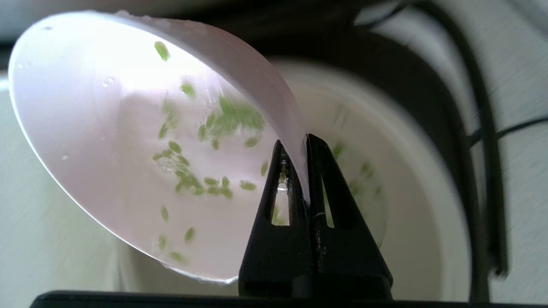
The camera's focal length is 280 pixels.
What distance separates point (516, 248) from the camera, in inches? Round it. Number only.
10
